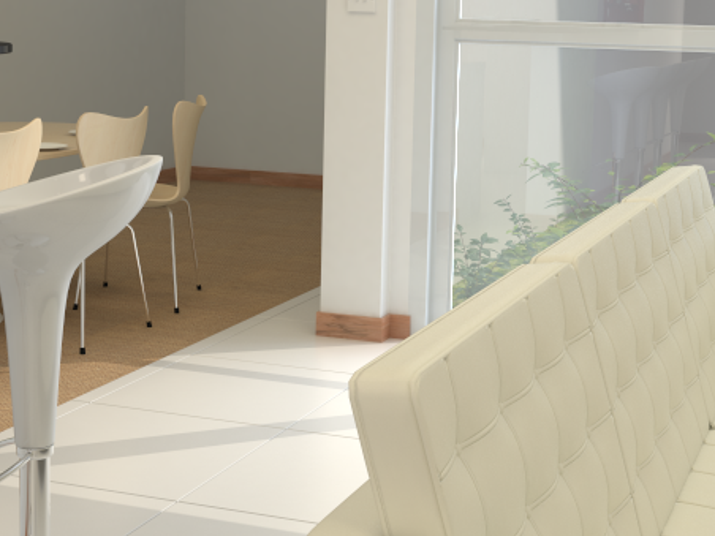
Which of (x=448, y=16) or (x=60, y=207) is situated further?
(x=448, y=16)

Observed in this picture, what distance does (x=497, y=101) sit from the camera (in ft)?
17.7

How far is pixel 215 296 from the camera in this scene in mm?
6373

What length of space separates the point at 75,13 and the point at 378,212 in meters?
4.19

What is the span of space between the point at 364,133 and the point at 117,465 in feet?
6.22

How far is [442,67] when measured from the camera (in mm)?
5425

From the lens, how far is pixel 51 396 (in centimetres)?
272

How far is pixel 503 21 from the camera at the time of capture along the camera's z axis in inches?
209

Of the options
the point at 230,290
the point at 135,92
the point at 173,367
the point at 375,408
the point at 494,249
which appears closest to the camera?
the point at 375,408

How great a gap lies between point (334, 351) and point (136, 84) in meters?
4.86

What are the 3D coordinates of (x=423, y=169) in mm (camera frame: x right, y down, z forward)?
(257, -385, 5468)

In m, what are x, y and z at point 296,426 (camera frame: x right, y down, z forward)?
(-0.19, 0.49, 4.45)

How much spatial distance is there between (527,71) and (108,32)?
4701mm

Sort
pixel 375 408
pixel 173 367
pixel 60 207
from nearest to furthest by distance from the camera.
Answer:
pixel 375 408
pixel 60 207
pixel 173 367

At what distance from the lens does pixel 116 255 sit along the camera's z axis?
733 centimetres

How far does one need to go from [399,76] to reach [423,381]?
402cm

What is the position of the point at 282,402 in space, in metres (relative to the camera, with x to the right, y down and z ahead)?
(-0.25, 0.44, 4.70)

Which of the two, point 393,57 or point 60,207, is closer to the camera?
point 60,207

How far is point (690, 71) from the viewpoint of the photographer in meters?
5.10

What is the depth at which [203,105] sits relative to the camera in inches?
240

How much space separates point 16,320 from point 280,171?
7.60 m

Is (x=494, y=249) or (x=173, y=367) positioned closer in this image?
(x=173, y=367)

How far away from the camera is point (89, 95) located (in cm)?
919
